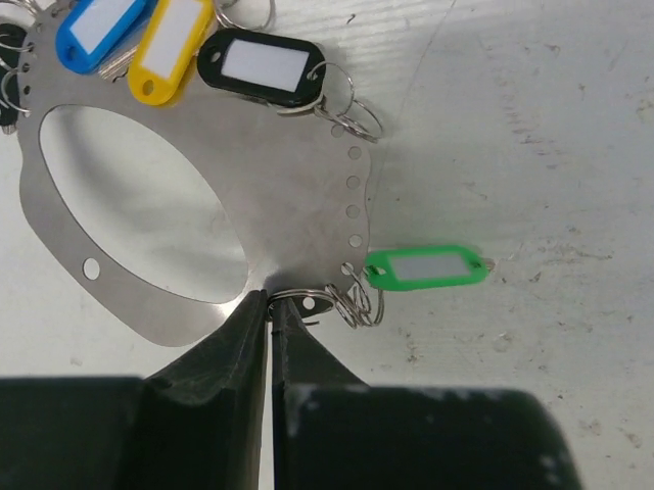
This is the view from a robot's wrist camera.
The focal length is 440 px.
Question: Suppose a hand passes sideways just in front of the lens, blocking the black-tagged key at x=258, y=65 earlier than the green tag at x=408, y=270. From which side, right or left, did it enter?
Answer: left

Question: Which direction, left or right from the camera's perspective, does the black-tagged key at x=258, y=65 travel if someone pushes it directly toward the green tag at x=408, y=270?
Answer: right

